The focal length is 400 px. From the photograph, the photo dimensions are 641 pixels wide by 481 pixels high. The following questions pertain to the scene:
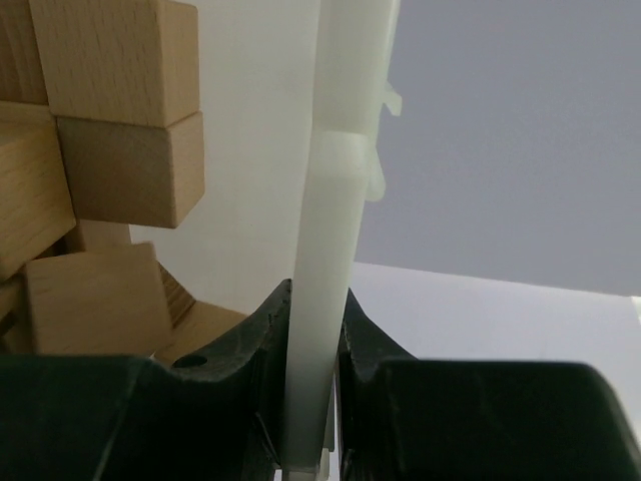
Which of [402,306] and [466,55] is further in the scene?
[402,306]

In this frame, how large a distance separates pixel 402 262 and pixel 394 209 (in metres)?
0.158

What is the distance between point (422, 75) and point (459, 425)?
54.6 cm

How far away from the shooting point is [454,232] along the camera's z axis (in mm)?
746

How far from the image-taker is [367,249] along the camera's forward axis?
2.623 ft

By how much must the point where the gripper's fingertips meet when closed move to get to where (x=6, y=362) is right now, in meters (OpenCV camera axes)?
(-0.023, -0.008, -0.115)

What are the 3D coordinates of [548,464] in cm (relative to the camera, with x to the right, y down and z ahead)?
(1.6, 1.7, 2.9)

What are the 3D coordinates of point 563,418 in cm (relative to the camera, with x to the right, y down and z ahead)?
(1.9, 1.4, 3.1)

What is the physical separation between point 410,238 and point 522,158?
249mm

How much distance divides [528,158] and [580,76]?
13.5 cm

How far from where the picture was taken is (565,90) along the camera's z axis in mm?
515

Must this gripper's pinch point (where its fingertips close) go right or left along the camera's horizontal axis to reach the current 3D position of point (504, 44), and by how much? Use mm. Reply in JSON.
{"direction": "right", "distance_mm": 219}

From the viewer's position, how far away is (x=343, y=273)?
84mm

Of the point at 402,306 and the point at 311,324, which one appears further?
the point at 402,306

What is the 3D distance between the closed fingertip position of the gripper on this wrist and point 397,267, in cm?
70.7

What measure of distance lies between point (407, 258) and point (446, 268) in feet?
0.291

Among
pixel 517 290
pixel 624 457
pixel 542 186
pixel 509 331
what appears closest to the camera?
pixel 624 457

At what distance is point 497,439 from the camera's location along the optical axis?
1.17 inches

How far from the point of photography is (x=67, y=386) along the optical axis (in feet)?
0.107

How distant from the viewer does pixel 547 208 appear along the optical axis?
2.212 feet

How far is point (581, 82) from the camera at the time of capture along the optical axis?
504 mm

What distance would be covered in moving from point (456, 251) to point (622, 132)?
13.14 inches

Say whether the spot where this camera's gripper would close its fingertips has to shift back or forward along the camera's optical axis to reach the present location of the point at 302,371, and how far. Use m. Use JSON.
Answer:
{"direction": "back", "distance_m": 0.057}

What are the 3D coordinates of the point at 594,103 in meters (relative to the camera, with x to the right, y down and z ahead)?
(0.357, -0.181, 0.523)

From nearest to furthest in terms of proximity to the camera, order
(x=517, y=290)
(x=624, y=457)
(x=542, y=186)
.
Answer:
(x=624, y=457), (x=542, y=186), (x=517, y=290)

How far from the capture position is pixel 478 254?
0.786 metres
